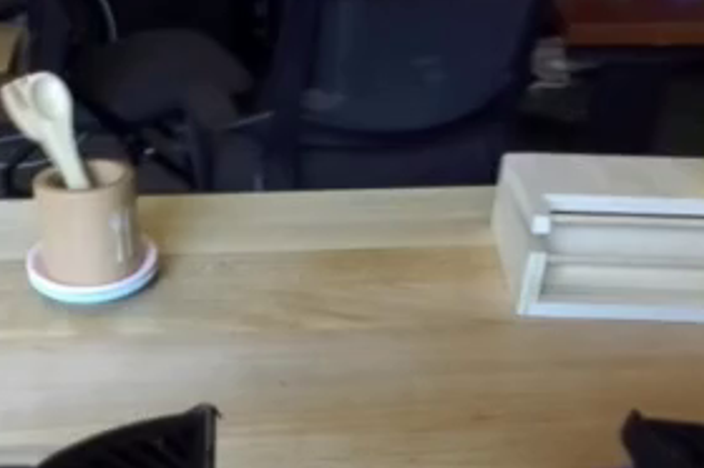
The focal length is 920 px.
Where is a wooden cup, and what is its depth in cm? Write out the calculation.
Pixel: (91, 250)
Opposite edges: (41, 226), (136, 219)
Size in pixels = √((136 − 41)² + (226 − 219)²) = 95 px
True size ≈ 6.2 cm
Distance from the camera = focal length × true size ÷ size in pixels = 920 × 6.2 ÷ 95 = 60.0 cm
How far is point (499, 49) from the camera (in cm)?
122.5
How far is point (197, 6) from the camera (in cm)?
274.5
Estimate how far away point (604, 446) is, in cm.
47.0
